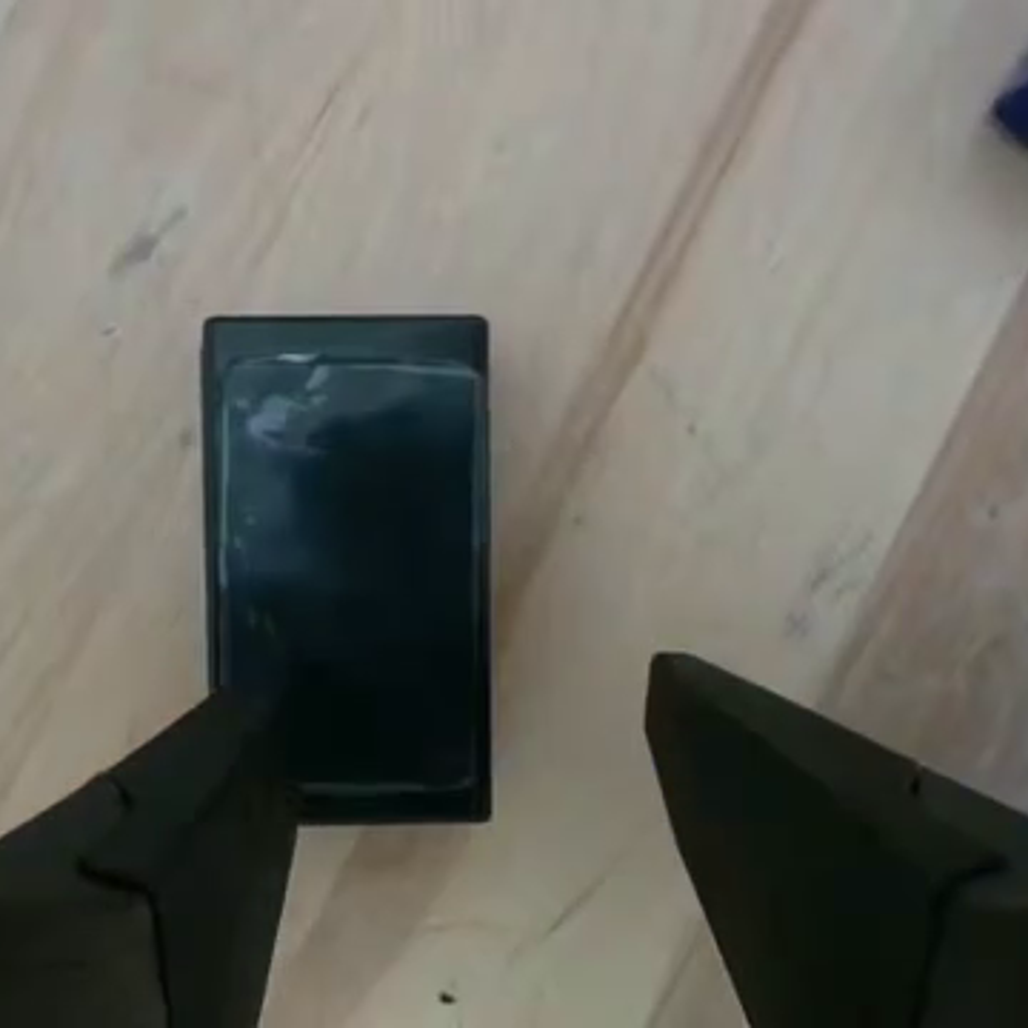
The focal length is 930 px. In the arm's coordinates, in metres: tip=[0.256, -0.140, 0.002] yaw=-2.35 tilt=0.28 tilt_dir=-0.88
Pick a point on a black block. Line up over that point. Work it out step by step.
Black block: pixel (346, 566)
Going straight down, the gripper lands at: (470, 685)
Gap right in the picture ≈ -0.015 m
Gap up in the picture ≈ 0.015 m
Picture right, in the arm's axes = (cos(yaw), sin(yaw)) = (cos(-2.35), sin(-2.35)) = (-0.703, -0.711)
Picture up, in the arm's axes = (-sin(yaw), cos(yaw)) = (0.711, -0.703)
Move = gap right × picture right + gap up × picture up = -0.015 × (-0.703, -0.711) + 0.015 × (0.711, -0.703) = (0.021, 0.000) m
New position = tip + move = (0.256, -0.140) + (0.021, 0.000) = (0.277, -0.140) m
Distance to move = √(0.021² + 0.000²) = 0.021 m
Lined up before the move (within 0.02 m)? 0.021 ≥ 0.02, so no
